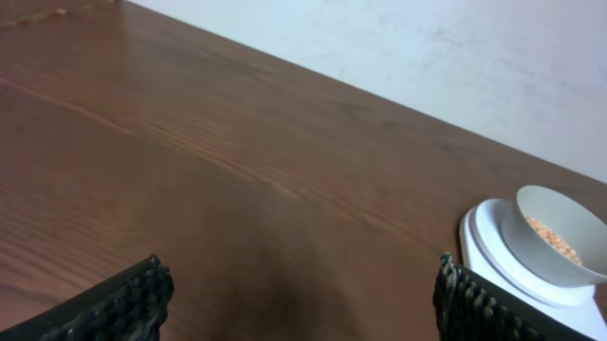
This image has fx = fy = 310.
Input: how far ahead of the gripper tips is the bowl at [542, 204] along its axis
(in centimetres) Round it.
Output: 26 centimetres
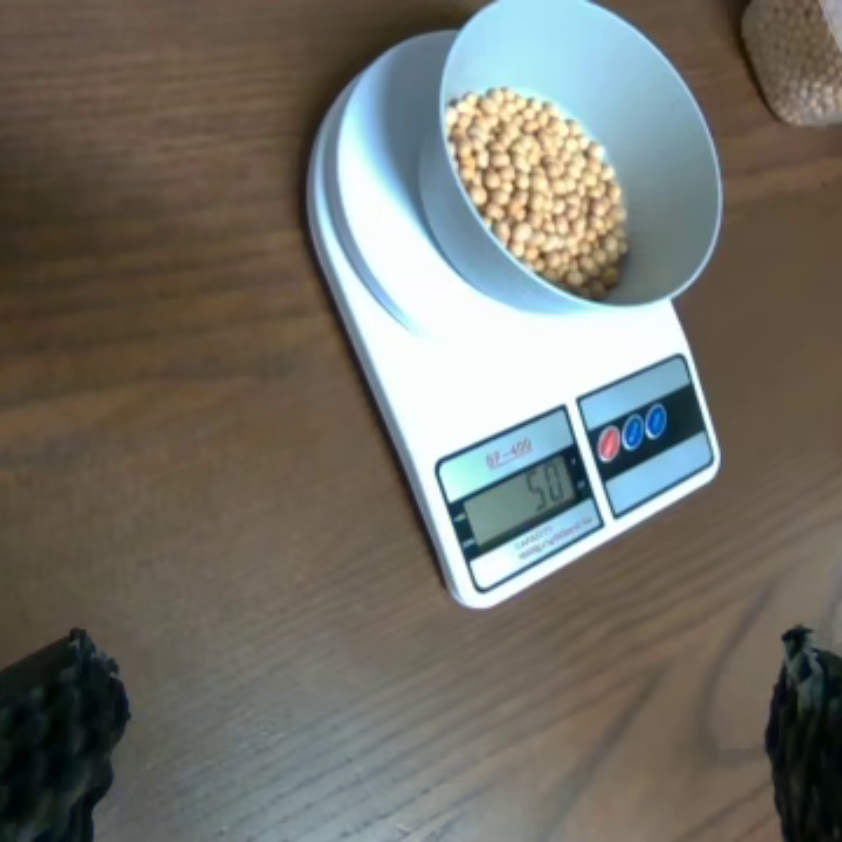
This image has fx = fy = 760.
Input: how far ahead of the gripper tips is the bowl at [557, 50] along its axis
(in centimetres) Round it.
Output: 26 centimetres
